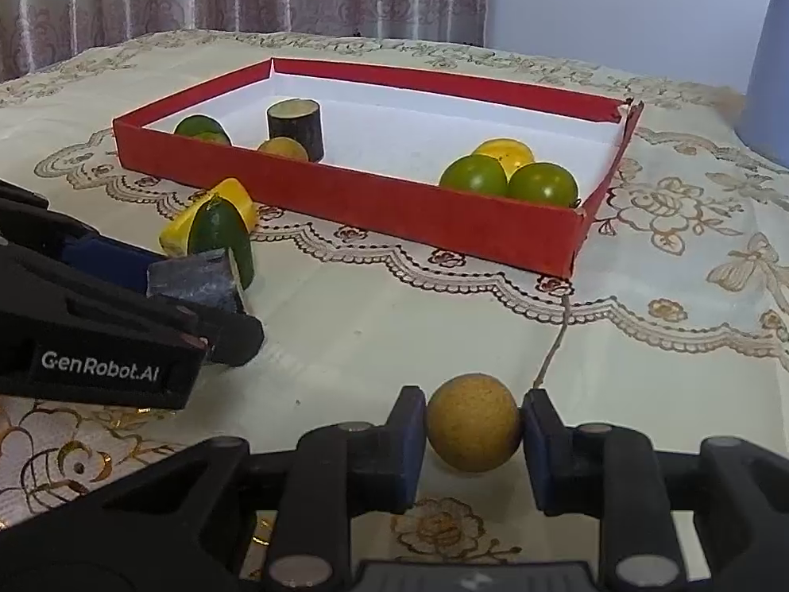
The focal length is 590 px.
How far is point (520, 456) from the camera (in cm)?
17.5
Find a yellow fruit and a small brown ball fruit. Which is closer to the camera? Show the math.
Yellow fruit: at (172, 238), depth ≈ 25.5 cm
Small brown ball fruit: at (472, 414), depth ≈ 13.2 cm
Compare the depths: 13.2 < 25.5
Closer: small brown ball fruit
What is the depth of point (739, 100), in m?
0.61
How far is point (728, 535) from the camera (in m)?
0.07
